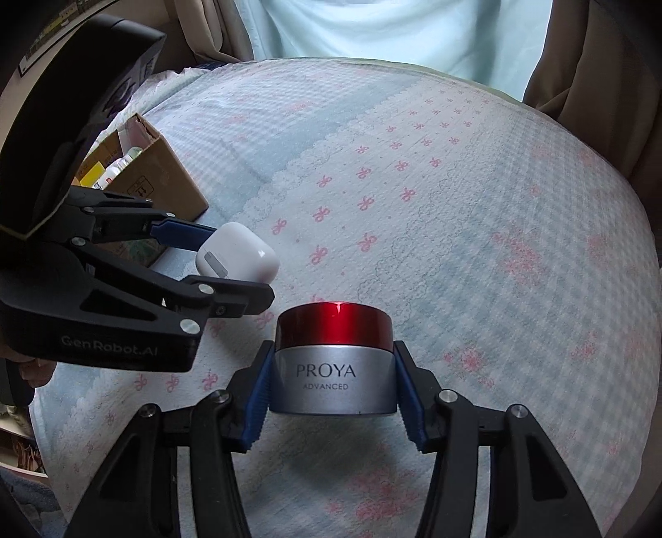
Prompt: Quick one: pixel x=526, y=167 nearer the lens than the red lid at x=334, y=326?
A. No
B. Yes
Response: A. No

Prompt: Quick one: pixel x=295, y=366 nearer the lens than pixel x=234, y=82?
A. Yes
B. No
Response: A. Yes

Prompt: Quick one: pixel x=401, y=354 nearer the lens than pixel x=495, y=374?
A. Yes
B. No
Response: A. Yes

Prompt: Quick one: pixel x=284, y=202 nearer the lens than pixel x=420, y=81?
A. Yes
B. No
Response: A. Yes

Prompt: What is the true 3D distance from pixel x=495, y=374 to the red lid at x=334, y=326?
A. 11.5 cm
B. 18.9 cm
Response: A. 11.5 cm

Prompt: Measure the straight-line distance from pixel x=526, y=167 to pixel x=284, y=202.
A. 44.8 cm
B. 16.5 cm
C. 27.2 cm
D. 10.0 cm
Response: C. 27.2 cm

